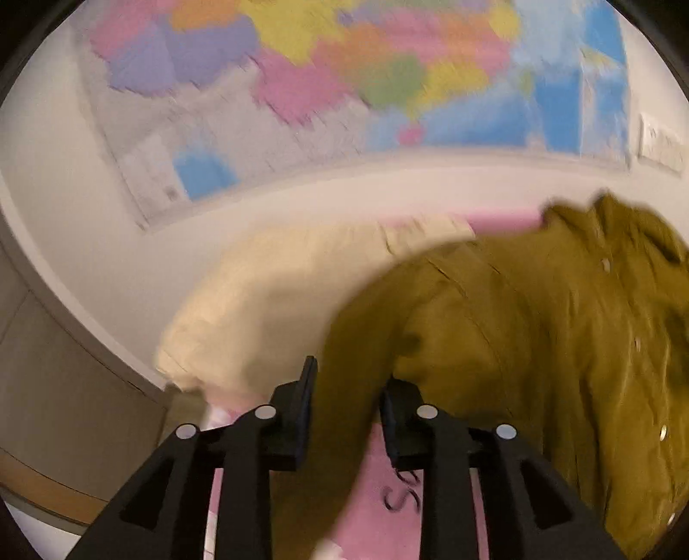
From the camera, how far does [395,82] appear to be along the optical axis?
0.213 meters

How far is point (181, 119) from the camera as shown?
23.9cm

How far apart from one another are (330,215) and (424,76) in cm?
22.2

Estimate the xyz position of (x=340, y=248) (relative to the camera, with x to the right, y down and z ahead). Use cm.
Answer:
(-0.7, -6.6, 35.9)

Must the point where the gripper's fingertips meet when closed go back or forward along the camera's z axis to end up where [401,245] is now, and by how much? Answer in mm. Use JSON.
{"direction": "forward", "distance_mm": 211}

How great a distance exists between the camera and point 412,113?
239 millimetres

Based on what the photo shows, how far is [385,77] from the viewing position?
210 millimetres

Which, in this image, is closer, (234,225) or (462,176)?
(462,176)

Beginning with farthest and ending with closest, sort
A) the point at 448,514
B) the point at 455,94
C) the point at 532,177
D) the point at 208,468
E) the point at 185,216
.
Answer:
the point at 185,216, the point at 532,177, the point at 455,94, the point at 208,468, the point at 448,514

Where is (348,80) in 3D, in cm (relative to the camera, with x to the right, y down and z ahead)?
(0.3, -23.3, 21.6)

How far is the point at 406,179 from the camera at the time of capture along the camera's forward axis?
30.6 centimetres

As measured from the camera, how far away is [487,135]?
244mm

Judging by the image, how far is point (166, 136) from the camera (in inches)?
9.96

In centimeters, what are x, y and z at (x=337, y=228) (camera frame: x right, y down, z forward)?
(-1.2, -9.8, 36.8)

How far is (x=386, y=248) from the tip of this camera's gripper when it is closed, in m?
0.241

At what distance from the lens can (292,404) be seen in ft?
0.270

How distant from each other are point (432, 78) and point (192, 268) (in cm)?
48.2

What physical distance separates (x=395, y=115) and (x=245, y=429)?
0.312 m

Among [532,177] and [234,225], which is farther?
[234,225]

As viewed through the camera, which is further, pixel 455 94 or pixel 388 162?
pixel 388 162

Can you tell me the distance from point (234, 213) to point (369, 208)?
195mm

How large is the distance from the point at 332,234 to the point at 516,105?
31.0 centimetres

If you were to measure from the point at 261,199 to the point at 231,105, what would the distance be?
5.50 inches

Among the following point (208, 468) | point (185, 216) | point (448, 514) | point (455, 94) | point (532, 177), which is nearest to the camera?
point (448, 514)

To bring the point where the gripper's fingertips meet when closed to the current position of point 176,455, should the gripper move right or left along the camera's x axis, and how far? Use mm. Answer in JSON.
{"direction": "left", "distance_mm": 46}

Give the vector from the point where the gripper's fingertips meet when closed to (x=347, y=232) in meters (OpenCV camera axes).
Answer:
(0.002, -0.126, 0.240)

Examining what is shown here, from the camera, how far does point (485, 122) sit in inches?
9.10
